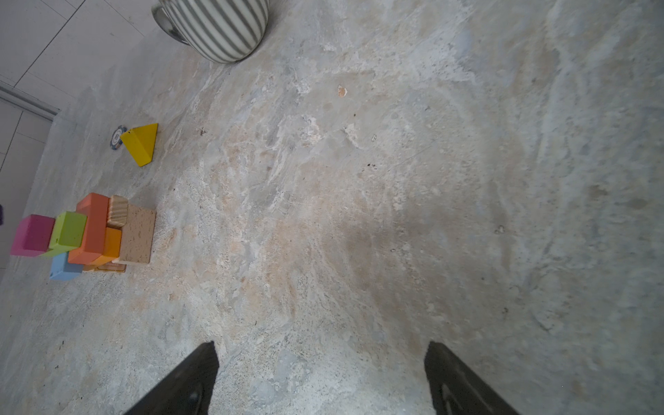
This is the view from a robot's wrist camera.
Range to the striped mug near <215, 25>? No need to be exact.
0.22 m
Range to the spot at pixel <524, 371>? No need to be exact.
0.11 m
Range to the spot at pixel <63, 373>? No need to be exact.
0.30 m
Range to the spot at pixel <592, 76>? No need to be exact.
0.12 m
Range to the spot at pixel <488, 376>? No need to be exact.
0.11 m
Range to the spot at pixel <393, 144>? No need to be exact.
0.16 m
